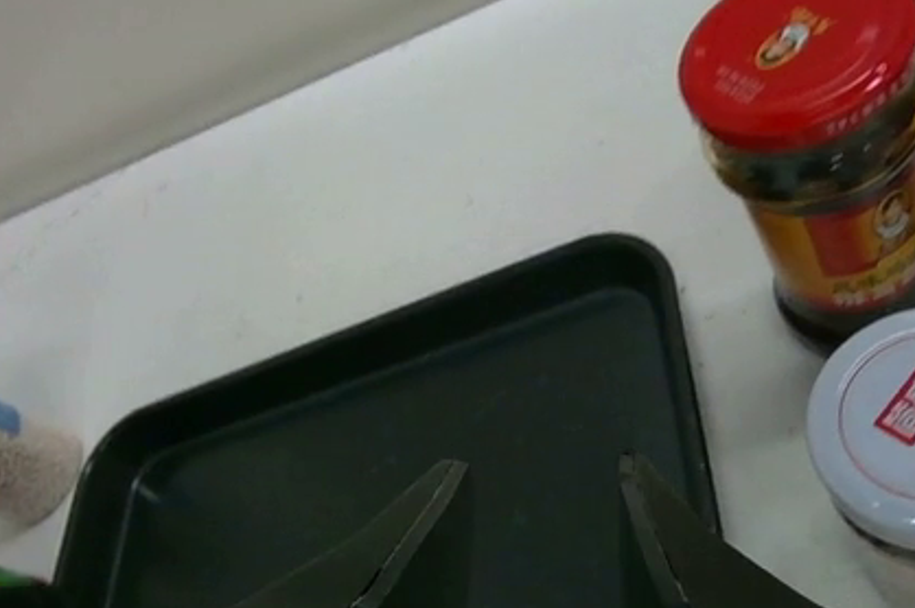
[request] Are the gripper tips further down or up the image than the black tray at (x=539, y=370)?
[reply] down
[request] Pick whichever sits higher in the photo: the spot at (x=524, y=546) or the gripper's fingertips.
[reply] the gripper's fingertips
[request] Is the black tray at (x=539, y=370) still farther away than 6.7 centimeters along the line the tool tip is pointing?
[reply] yes
